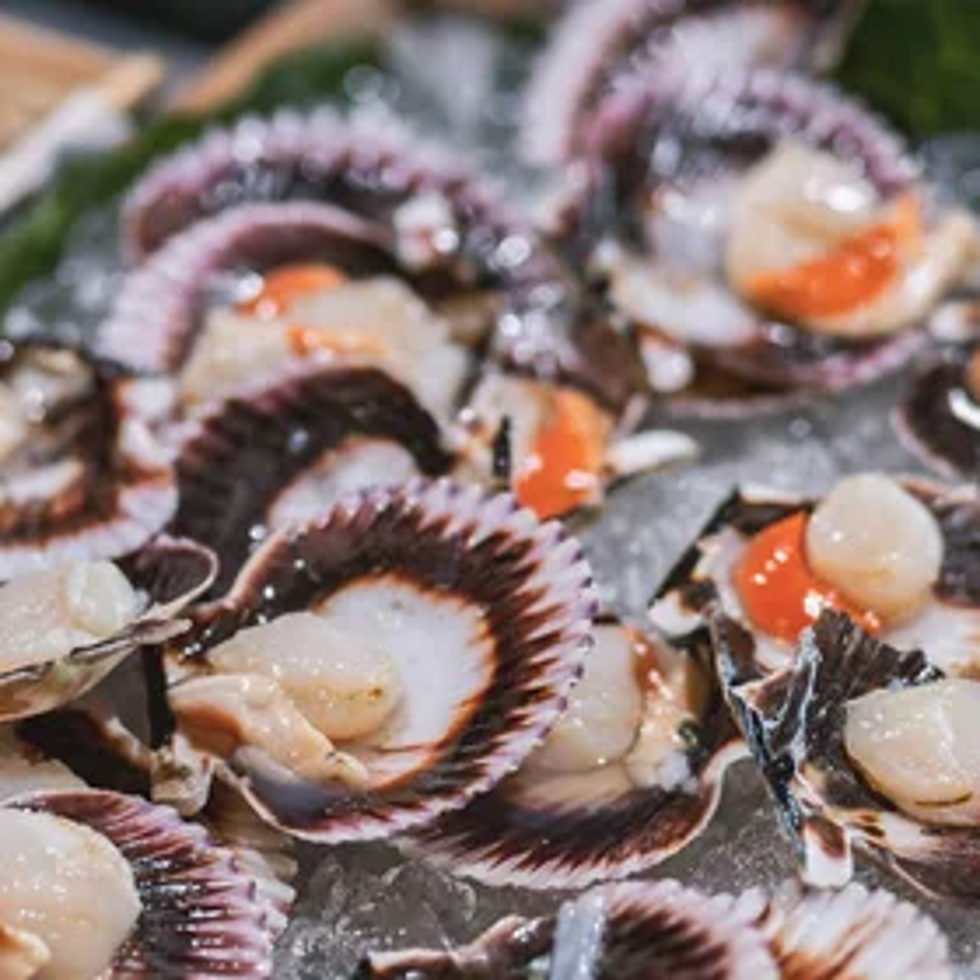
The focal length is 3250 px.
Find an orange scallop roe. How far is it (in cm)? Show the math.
Location: (845, 271)
Edges: (764, 309), (918, 229)
Apparent size = sqrt((918 - 764)^2 + (309 - 229)^2) = 174 px
True size ≈ 3.4 cm
Depth = focal length * true size / apparent size = 3250 * 3.4 / 174 = 63.5 cm
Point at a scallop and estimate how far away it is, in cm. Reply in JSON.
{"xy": [1, 908], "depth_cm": 49.9}
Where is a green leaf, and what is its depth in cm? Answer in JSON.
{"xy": [110, 183], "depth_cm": 69.2}
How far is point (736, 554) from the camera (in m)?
0.57
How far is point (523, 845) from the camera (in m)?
0.53
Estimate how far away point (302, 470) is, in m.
0.59
